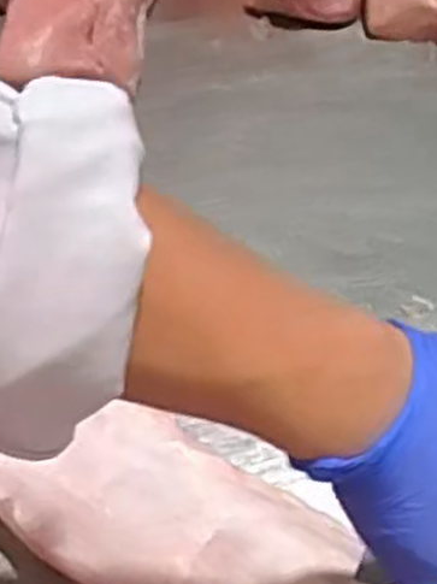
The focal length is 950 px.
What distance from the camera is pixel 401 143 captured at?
817mm

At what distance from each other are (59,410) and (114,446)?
24.3 cm

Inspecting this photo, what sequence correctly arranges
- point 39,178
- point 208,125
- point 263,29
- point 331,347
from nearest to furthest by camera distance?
point 39,178 → point 331,347 → point 208,125 → point 263,29

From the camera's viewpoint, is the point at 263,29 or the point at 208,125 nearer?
the point at 208,125

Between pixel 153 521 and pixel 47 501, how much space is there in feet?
0.214

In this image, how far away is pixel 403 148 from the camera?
0.812m

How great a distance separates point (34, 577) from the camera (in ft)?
1.872

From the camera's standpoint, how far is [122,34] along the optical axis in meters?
0.841

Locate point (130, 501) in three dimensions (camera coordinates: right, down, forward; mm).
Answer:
(-47, 113, 529)

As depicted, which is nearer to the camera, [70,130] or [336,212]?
[70,130]

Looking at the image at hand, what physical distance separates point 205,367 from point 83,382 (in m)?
0.039

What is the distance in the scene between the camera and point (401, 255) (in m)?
0.734

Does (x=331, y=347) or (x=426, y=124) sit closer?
(x=331, y=347)

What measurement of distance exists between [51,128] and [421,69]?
688 mm

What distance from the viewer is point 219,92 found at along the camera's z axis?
88.3 cm

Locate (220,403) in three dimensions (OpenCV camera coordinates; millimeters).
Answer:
(1, 37, 319)

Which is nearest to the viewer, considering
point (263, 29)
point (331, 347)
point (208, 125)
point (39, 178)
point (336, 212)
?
point (39, 178)

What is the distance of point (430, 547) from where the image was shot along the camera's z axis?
34.4 centimetres

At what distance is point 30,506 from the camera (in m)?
0.551

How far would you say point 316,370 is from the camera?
12.63 inches

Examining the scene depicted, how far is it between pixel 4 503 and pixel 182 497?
105mm

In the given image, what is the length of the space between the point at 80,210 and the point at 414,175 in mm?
555

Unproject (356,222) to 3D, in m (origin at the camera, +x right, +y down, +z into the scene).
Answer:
(0.111, -0.056, 0.754)
